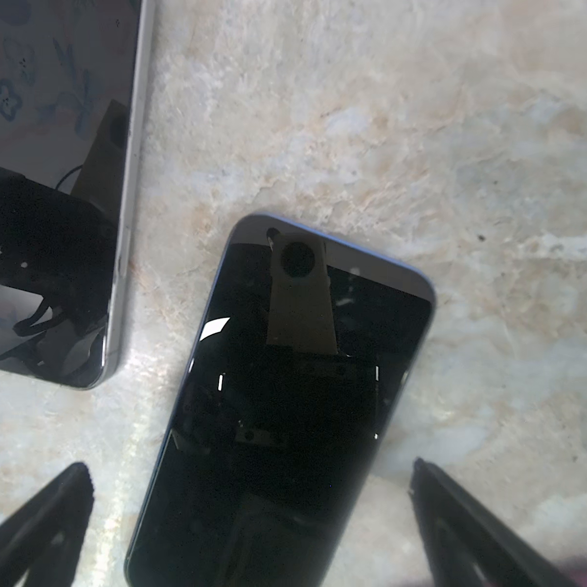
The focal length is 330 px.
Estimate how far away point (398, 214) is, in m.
0.114
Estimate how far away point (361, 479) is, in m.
0.115
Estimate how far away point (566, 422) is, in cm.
11.2
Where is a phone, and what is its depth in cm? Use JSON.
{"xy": [318, 316], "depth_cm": 11.1}
